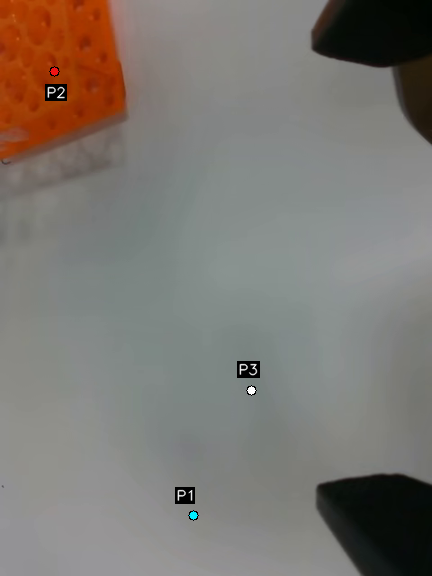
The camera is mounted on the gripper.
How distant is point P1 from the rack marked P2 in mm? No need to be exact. About 322 millimetres
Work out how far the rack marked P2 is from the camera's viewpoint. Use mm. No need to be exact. About 375 millimetres
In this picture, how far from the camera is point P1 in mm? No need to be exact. About 390 millimetres
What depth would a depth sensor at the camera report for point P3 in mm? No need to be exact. About 360 millimetres
